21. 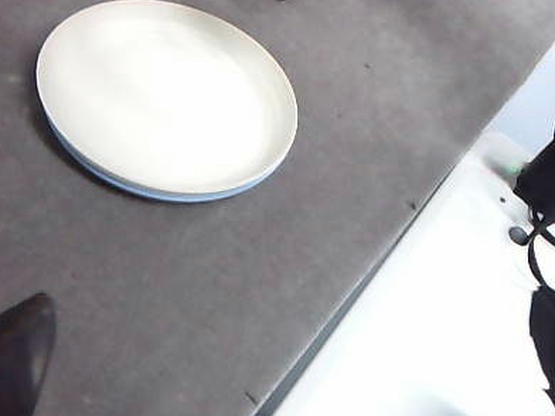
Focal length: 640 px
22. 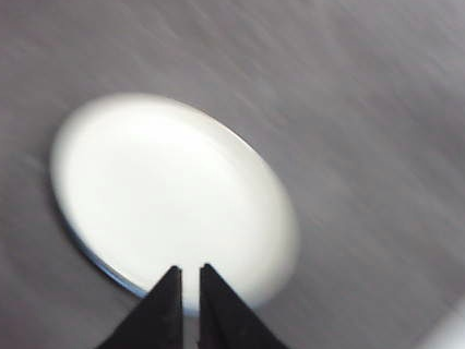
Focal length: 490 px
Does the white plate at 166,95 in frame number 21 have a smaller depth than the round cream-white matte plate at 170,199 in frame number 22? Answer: no
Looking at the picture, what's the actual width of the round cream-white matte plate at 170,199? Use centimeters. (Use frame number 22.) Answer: 24.9 centimeters
